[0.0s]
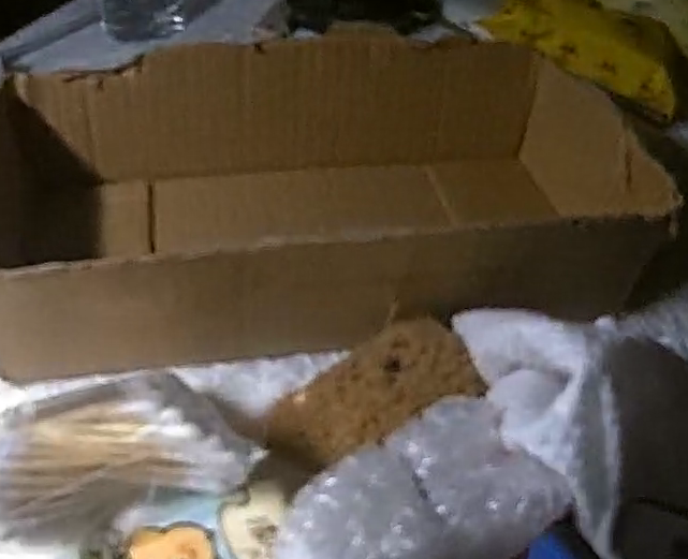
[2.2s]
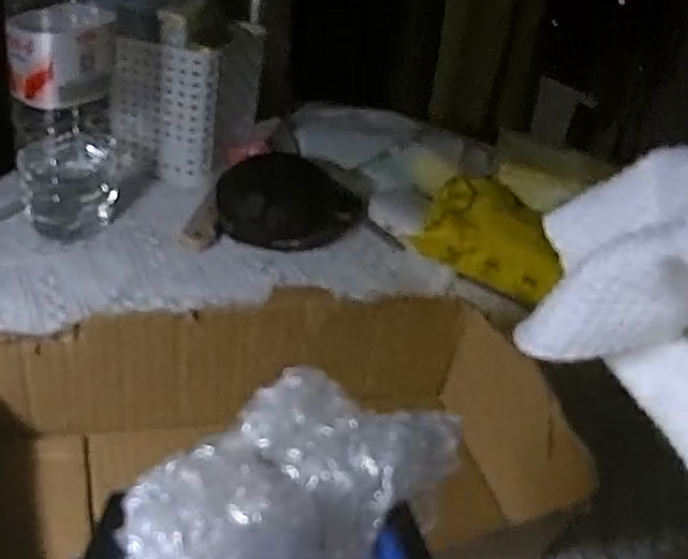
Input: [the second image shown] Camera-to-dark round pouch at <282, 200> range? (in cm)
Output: 43.5
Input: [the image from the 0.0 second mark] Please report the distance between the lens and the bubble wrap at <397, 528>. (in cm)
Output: 13.2
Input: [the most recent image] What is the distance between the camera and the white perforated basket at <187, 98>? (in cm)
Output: 46.8
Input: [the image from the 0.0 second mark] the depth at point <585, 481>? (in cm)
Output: 13.8
